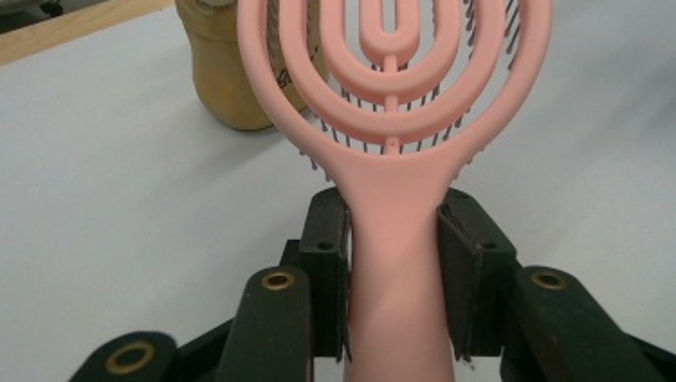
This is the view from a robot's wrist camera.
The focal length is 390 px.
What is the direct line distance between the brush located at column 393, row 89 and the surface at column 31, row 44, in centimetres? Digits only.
39.9
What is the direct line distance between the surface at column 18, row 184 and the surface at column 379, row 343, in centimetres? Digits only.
23.9
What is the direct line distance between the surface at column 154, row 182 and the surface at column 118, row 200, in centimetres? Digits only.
2.0
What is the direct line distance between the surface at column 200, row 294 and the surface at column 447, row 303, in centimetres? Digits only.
13.5
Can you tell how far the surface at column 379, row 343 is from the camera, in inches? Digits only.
2.9
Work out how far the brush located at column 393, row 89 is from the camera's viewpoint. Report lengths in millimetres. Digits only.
79
